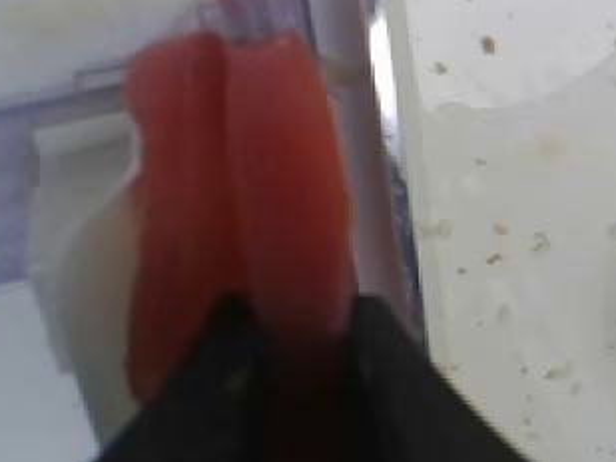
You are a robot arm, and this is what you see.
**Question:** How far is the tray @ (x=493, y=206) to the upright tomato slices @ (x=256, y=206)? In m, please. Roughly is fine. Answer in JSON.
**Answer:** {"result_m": 0.09}

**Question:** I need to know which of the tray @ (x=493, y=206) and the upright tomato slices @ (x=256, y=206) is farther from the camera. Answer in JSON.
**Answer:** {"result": "tray"}

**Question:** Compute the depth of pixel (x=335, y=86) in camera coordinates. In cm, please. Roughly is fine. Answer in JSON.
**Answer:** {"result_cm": 17}

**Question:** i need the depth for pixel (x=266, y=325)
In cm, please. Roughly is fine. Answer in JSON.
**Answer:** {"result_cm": 11}

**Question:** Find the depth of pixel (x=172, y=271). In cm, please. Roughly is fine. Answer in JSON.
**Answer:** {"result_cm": 11}

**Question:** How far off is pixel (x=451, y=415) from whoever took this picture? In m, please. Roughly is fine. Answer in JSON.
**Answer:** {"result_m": 0.09}

